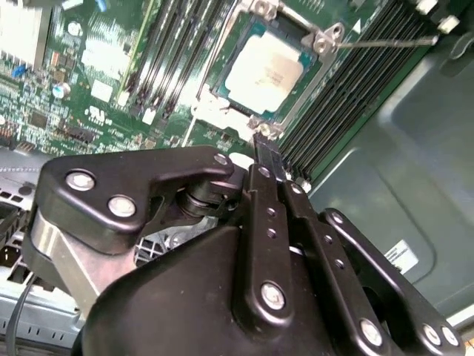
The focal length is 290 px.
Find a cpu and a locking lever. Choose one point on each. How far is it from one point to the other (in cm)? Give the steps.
Cpu: at (264, 67), depth ≈ 19.6 cm
Locking lever: at (386, 42), depth ≈ 19.3 cm
Offset across the image ≈ 8.3 cm
Depth offset = 19.6 - 19.3 = 0.3 cm
Distance = sqrt(offset across the image^2 + depth offset^2) = sqrt(8.3^2 + 0.3^2) = 8.3 cm
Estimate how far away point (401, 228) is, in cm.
16.6
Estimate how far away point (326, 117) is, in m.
0.221
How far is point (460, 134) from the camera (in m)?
0.161
